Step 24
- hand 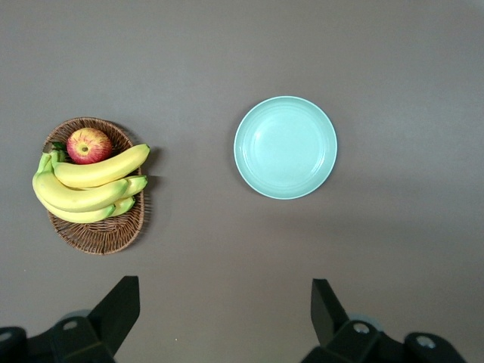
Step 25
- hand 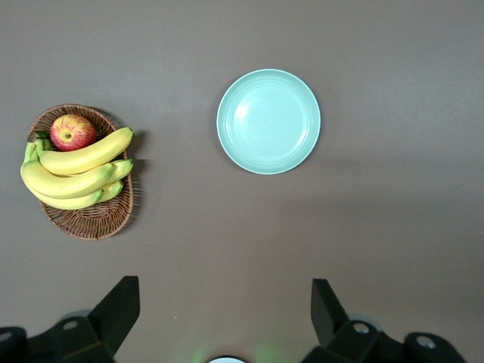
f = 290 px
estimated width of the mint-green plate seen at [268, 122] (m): 0.199
